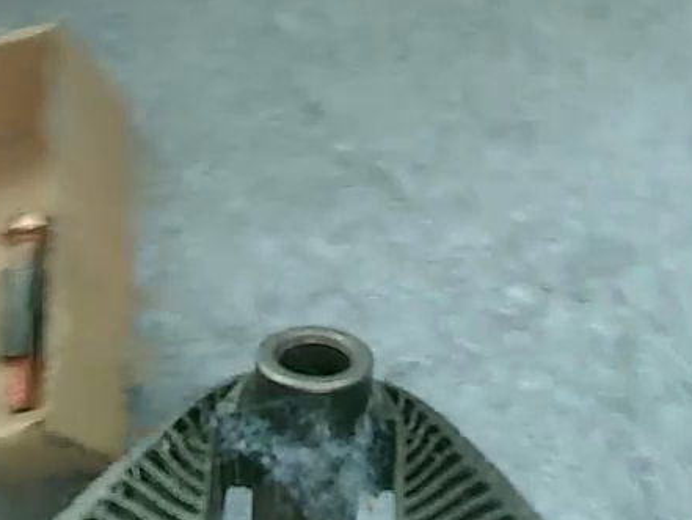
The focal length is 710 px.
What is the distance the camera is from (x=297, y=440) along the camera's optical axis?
10.6cm

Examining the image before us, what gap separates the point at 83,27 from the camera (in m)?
0.323

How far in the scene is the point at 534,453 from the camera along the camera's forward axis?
20.4 cm

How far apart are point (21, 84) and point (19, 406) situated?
12.2cm

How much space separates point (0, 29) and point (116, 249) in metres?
0.152

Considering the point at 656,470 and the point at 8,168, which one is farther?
the point at 8,168

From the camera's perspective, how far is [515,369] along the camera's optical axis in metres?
0.216

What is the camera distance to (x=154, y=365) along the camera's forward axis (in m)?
0.245

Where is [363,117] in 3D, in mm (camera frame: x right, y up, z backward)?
(7, 54, -267)

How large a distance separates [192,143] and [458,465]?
211mm

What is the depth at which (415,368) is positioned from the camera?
0.732 ft

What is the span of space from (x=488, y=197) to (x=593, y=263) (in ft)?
0.135

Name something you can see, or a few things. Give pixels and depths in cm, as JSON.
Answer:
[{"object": "sleeve", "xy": [311, 387], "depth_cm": 10.2}]

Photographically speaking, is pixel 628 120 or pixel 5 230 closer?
pixel 628 120

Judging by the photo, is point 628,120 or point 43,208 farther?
point 43,208

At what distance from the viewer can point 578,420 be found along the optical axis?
0.674 feet

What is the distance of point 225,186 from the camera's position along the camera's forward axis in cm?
27.0

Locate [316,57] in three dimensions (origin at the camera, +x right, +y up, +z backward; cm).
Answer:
(-1.2, 8.1, -28.5)
